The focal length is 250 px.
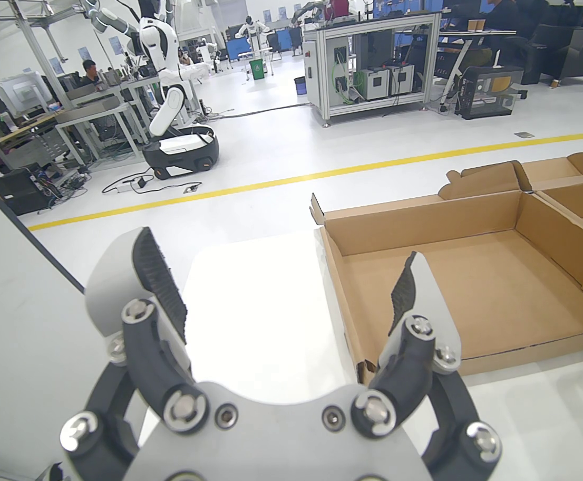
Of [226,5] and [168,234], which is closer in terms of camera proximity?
[168,234]

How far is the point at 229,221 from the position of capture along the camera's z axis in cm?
176.4

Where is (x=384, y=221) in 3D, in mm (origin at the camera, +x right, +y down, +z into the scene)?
(143, -30, 398)

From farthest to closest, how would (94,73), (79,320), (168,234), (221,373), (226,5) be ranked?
1. (226,5)
2. (94,73)
3. (168,234)
4. (79,320)
5. (221,373)

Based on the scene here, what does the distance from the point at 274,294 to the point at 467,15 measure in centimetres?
330.3

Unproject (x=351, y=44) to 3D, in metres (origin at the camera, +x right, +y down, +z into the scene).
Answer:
(0.682, -2.225, 2.815)

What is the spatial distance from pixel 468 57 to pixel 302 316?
3.424 m

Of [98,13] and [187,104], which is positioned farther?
[187,104]

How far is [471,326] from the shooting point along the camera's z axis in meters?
0.296

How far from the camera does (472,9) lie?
84.72 inches

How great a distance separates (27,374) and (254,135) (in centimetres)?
297.8

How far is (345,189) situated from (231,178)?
1.038m

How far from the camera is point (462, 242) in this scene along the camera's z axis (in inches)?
15.84

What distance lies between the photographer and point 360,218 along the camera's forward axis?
39.6cm

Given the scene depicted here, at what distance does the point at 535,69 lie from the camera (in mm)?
2767

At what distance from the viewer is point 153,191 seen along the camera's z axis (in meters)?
2.303

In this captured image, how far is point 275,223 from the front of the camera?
1.678 m

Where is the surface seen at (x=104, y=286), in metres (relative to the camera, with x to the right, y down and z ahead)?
(-0.061, 0.015, 0.077)

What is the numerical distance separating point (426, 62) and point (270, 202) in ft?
7.880

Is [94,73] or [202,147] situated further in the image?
[94,73]

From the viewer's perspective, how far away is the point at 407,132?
8.026ft

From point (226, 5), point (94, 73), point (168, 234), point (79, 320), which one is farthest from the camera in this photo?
point (226, 5)

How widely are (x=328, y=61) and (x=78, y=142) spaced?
11.143 ft
